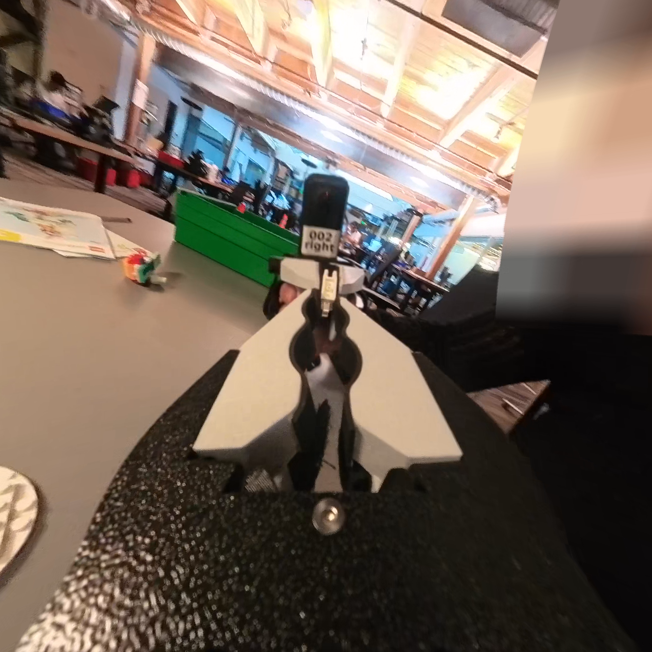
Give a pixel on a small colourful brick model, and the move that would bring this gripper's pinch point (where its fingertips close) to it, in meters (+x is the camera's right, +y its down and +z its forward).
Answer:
[141,266], offset (-0.220, -0.056, 0.173)

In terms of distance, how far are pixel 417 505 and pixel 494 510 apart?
0.017 meters

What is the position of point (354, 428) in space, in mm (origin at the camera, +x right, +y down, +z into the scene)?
(7, 26, 70)

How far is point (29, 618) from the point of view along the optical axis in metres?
0.093

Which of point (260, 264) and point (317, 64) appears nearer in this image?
point (260, 264)

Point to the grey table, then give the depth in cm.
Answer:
(88,352), 20.7 cm

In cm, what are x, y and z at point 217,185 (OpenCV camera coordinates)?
(-164.9, -212.9, 415.8)

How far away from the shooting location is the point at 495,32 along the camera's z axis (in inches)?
76.94

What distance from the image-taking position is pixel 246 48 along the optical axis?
15.619 ft

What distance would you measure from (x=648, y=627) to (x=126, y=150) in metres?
6.495

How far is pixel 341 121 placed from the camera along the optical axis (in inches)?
196.18

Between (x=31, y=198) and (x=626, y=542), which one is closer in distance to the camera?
(x=626, y=542)

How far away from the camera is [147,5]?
473.6cm

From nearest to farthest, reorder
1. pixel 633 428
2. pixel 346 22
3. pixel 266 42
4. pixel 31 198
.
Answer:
pixel 633 428
pixel 31 198
pixel 346 22
pixel 266 42

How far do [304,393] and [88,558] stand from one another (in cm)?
5.1

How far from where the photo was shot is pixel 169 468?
0.198 ft

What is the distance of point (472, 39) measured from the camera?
2.813 m

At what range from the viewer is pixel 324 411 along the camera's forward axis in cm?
26.5

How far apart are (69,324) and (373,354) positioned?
0.264 meters
